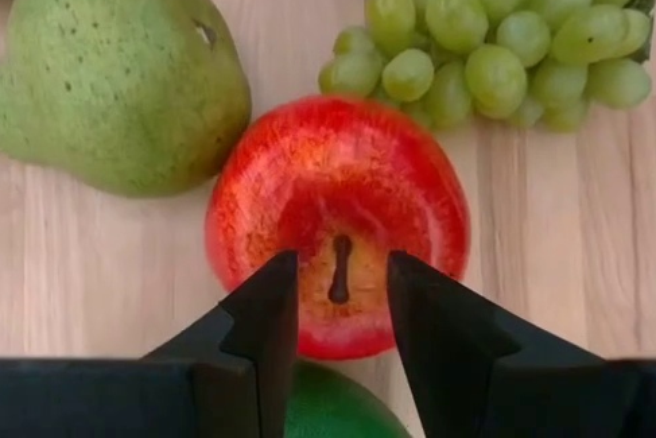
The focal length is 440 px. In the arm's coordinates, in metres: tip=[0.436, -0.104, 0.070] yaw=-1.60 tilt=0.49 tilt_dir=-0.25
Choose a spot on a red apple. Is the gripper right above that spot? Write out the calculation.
Red apple: at (337, 223)
Where the gripper would land: (341, 275)
Error right in the image ≈ -0.001 m
Error up in the image ≈ 0.013 m
Image right, in the arm's axes = (cos(yaw), sin(yaw)) = (cos(-1.60), sin(-1.60)) = (-0.029, -1.000)
Image up, in the arm's axes = (-sin(yaw), cos(yaw)) = (1.000, -0.029)
Move = error right * image right + error up * image up = -0.001 * (-0.029, -1.000) + 0.013 * (1.000, -0.029) = (0.013, 0.001) m
New position = tip + move = (0.436, -0.104) + (0.013, 0.001) = (0.449, -0.103) m
Length of the move = sqrt(0.013^2 + 0.001^2) = 0.013 m
Lined up (within 0.02 m)? 0.013 < 0.02, so yes
